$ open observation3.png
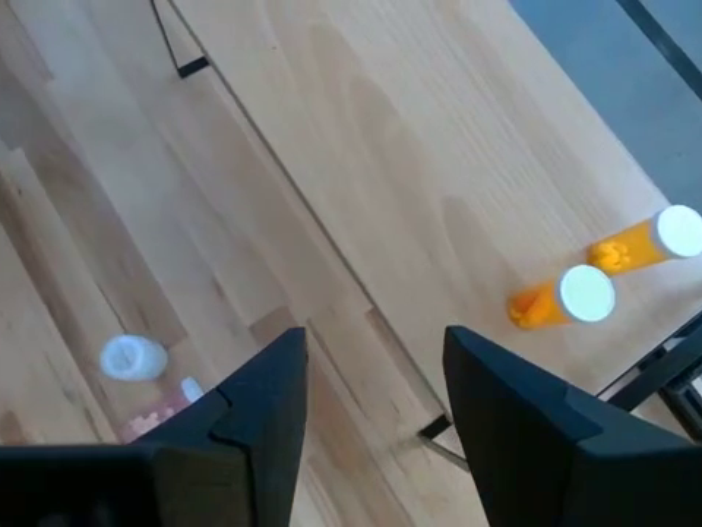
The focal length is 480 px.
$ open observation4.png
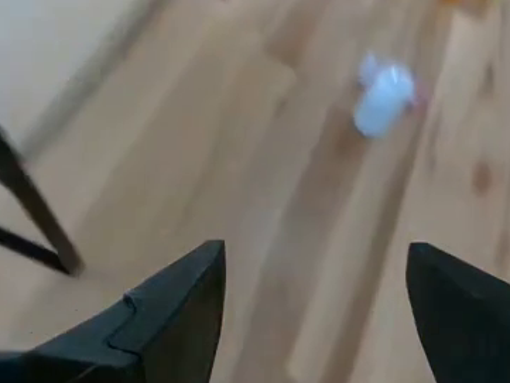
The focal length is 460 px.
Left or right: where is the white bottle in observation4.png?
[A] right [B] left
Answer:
A
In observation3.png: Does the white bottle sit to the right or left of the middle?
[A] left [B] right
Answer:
A
